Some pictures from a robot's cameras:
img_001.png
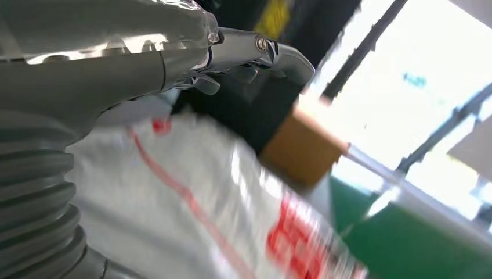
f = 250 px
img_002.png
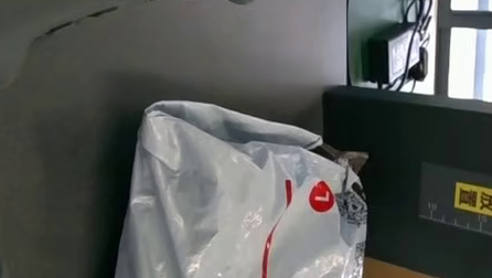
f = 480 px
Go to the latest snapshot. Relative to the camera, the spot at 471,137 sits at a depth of 31.4 cm.
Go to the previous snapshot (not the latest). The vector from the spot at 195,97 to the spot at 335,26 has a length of 18.3 cm.
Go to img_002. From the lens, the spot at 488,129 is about 30.5 cm away.
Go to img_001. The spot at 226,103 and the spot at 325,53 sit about 12.9 cm from each other.
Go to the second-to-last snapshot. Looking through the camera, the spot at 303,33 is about 26.3 cm away.
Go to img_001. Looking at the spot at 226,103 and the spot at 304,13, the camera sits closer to the spot at 304,13.
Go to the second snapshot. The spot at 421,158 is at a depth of 34.4 cm.
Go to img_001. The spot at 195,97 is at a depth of 32.6 cm.
